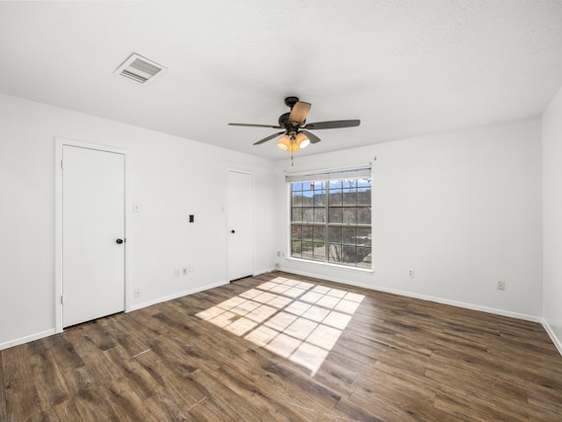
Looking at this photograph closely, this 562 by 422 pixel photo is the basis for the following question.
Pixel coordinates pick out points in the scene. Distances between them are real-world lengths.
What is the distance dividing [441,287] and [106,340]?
175 inches

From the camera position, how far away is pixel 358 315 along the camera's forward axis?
10.8ft

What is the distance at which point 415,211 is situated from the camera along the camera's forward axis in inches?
158

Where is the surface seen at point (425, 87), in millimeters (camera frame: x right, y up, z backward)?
(1366, 1174, -2398)

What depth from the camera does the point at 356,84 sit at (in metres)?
2.31

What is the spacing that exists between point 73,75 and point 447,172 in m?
4.61

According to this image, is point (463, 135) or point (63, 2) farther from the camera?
point (463, 135)

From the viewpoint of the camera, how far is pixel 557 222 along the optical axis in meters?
2.61

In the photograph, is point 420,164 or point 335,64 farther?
point 420,164

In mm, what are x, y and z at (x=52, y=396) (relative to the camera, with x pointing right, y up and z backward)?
(-1710, -1389, -1810)

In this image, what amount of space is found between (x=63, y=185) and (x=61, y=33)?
5.92 feet

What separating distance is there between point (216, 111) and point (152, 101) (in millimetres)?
681

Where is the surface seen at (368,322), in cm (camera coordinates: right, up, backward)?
(108, -137, -309)

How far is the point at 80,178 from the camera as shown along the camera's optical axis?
2920 millimetres

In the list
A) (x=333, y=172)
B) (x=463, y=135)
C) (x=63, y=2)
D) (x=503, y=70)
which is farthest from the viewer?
(x=333, y=172)

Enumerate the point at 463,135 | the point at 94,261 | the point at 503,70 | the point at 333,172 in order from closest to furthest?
1. the point at 503,70
2. the point at 94,261
3. the point at 463,135
4. the point at 333,172

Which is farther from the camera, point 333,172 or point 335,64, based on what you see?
point 333,172

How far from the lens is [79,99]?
2563mm

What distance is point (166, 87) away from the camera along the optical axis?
92.6 inches

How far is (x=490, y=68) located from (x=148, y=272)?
4.42m

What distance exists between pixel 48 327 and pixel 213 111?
3042mm

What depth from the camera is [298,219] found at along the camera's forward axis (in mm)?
5572

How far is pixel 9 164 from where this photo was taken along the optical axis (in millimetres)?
2444
